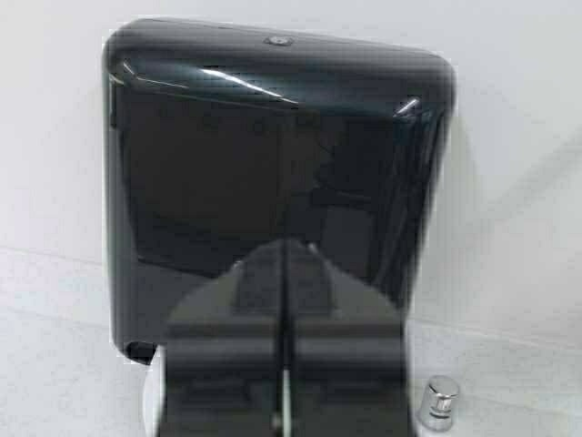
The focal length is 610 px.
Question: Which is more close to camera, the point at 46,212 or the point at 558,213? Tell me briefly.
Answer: The point at 558,213, by the look of it.

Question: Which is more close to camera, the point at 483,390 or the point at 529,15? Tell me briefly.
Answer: The point at 529,15, by the look of it.

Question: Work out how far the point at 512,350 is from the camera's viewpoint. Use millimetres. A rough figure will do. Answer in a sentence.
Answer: That's 714 mm.

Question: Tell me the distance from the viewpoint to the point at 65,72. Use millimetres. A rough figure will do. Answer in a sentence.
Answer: Its depth is about 661 mm.

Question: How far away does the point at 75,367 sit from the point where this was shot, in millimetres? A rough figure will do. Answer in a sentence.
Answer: I'd say 725 mm.

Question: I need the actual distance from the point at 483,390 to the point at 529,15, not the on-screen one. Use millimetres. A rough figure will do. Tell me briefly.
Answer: Estimated: 434 mm.

